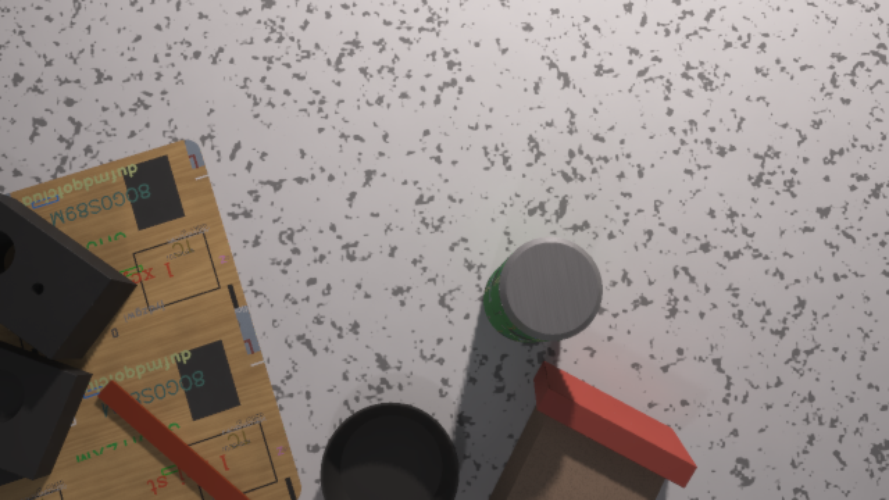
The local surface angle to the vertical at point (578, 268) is 90°.
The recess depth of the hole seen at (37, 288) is 1.4 centimeters.
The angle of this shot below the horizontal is 82°.
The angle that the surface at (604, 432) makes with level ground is 15°.
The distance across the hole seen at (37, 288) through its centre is 0.9 centimeters.
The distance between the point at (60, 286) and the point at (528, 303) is 33.2 centimeters.
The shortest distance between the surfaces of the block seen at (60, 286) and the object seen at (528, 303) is 27.0 centimeters.
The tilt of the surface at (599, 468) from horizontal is 0°.
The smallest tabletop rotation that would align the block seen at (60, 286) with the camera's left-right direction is 35°.
